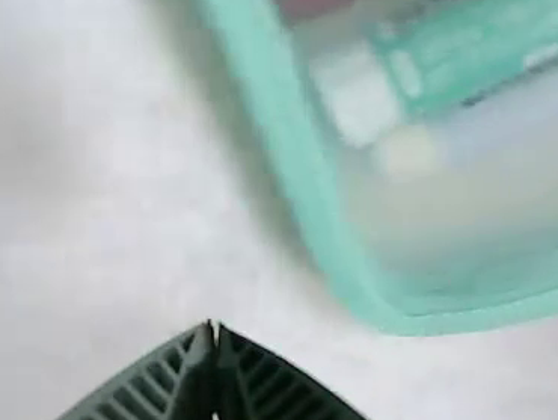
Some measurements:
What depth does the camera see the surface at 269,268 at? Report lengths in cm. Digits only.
17.7

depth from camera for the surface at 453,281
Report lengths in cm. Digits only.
17.8

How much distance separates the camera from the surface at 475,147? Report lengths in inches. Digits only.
6.2

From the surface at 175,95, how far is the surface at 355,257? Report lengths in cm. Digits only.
5.9

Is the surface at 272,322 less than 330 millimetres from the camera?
Yes

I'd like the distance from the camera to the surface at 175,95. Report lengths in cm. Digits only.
15.2

